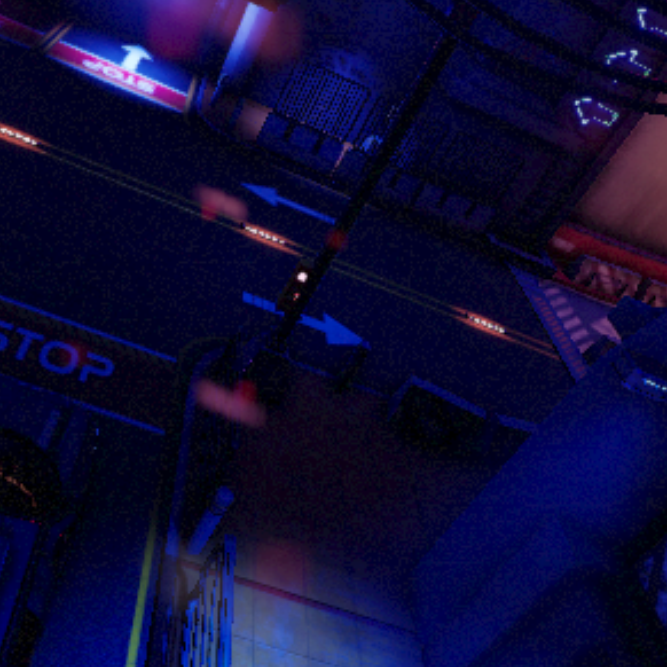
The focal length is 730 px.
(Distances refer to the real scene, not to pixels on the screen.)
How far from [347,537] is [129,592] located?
341 centimetres

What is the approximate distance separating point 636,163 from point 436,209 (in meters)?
7.01

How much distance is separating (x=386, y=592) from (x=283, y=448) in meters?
2.56

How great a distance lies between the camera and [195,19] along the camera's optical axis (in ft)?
84.0

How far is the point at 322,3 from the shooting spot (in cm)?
2349

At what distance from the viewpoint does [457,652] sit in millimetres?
9241

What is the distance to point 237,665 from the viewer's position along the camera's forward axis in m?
8.32

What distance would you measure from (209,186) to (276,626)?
12055mm

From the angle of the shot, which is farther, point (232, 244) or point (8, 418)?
point (232, 244)

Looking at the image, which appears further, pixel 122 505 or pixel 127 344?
pixel 127 344

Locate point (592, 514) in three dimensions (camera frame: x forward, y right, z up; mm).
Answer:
(8446, 2663, -1894)

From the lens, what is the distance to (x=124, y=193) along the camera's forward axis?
15872 mm

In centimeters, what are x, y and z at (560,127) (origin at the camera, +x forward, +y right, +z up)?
(2305, 664, 628)

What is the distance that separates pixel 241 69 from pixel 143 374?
15.8 meters

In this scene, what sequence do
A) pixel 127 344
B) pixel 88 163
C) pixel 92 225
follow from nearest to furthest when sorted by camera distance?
pixel 127 344, pixel 92 225, pixel 88 163

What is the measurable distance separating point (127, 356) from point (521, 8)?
16245mm

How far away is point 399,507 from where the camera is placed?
1187 cm

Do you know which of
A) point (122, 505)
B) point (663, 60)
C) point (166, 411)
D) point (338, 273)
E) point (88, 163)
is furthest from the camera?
point (663, 60)

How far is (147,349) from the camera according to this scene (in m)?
12.1

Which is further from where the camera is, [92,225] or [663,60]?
[663,60]

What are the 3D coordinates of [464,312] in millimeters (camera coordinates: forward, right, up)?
(19532, 3190, 583)

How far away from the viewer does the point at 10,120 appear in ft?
52.4

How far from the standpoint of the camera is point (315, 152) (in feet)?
72.6
